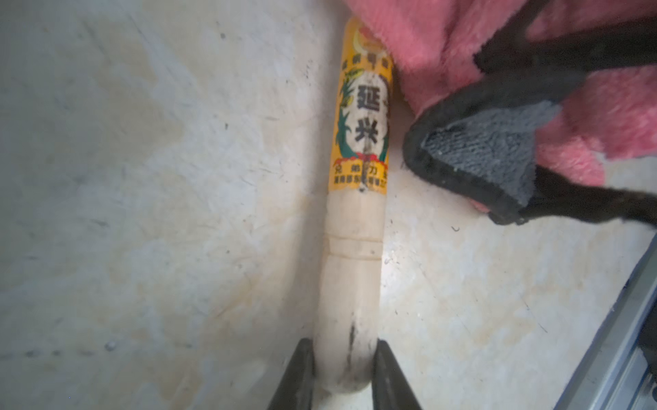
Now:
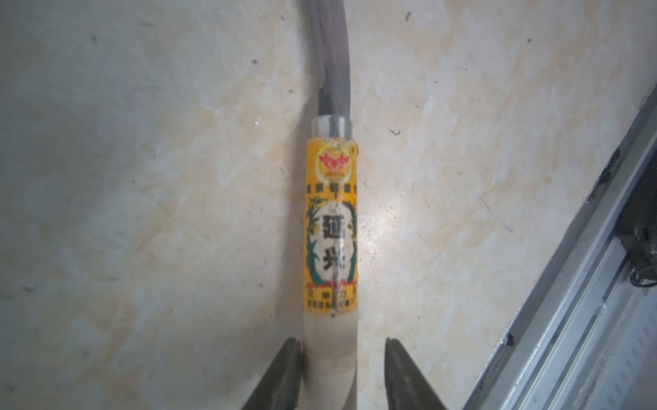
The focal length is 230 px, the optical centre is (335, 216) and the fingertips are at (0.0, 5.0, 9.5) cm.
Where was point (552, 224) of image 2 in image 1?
[582, 329]
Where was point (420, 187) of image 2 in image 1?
[470, 281]
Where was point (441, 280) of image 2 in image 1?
[480, 376]
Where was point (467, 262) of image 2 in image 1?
[505, 360]
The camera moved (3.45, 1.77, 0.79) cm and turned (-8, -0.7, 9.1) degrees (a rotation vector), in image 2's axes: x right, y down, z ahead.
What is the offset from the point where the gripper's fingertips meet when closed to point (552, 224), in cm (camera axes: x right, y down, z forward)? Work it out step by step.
Same point in image 1: (582, 329)
Lens distortion: small
With the camera's turn undone = (582, 329) rotated by (8, 0.7, -9.1) degrees = (589, 254)
Parallax in x = 589 - 552 = 37 px
Pixels from centre = 589 - 335 = 254 px
Depth = (focal length * move right - pixels from centre * move ahead) / parallax = (230 * 3.45 - 254 * 0.79) / 37 = (793.5 - 200.66) / 37 = 592.84 / 37 = 16.0 cm
Right of the camera = (x - centre x) * depth / focal length = (552 - 335) * 16.0 / 230 = 15.1 cm
Down from the camera = (y - centre y) * depth / focal length = (224 - 216) * 16.0 / 230 = 0.6 cm
From the fingertips = (right, down, depth) - fingertips = (15.1, 0.6, 16.0) - (0.0, 5.0, 9.5) = (15.1, -4.4, 6.5) cm
Between the fingers? no
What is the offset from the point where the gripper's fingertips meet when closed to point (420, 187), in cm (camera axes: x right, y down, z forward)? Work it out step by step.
Same point in image 1: (470, 281)
Lens distortion: small
With the camera's turn undone = (470, 281) rotated by (8, 0.7, -9.1) degrees = (477, 226)
Parallax in x = 477 - 420 = 57 px
Pixels from centre = 477 - 335 = 142 px
Depth = (focal length * move right - pixels from centre * move ahead) / parallax = (230 * 3.45 - 142 * 0.79) / 57 = (793.5 - 112.18) / 57 = 681.32 / 57 = 12.0 cm
Right of the camera = (x - centre x) * depth / focal length = (420 - 335) * 12.0 / 230 = 4.4 cm
Down from the camera = (y - centre y) * depth / focal length = (187 - 216) * 12.0 / 230 = -1.5 cm
From the fingertips = (right, down, depth) - fingertips = (4.4, -1.5, 12.0) - (0.0, 5.0, 9.5) = (4.4, -6.5, 2.5) cm
Between the fingers? no
